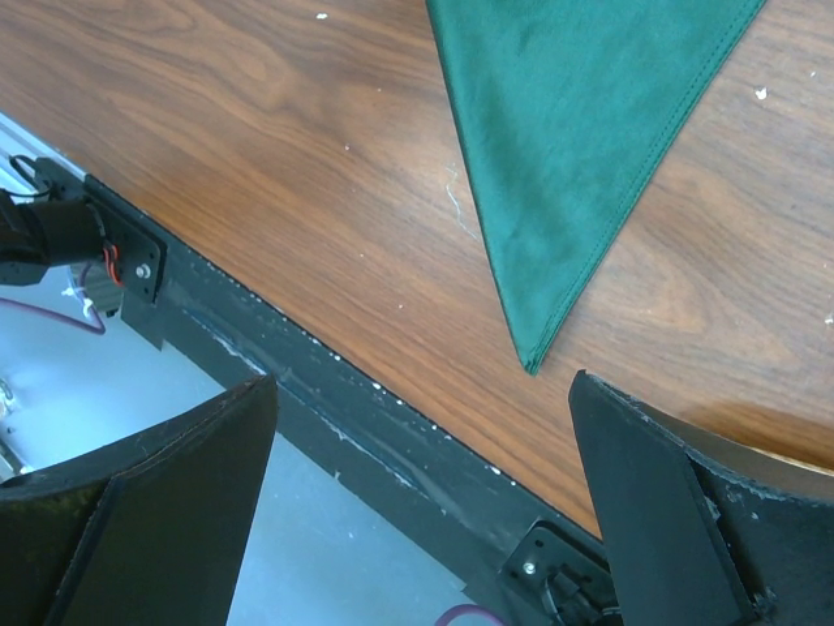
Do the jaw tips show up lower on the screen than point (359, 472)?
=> no
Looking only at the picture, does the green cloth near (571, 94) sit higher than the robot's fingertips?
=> yes
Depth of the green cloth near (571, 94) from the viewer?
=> approximately 29.2 cm
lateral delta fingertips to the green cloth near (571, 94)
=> right 8.4 cm
